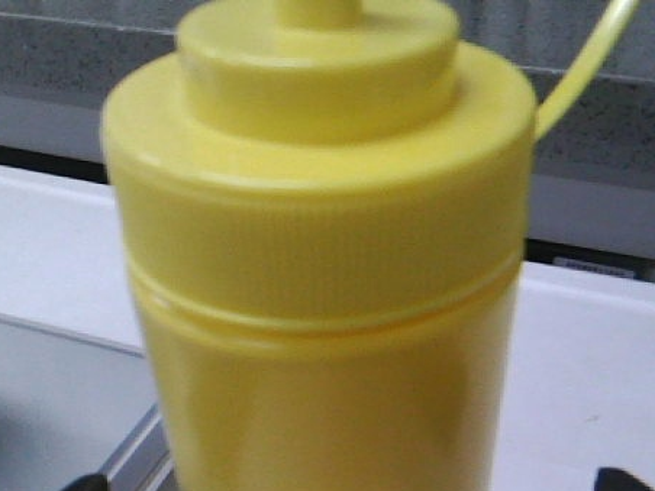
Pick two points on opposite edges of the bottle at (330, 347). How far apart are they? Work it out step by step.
Real size ≈ 5.7 cm
Edge pixels: (147, 347), (506, 347)
Size in pixels = 506 - 147 = 359 px
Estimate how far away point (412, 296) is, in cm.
9.2
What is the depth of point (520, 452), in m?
0.264
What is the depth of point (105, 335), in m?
0.326
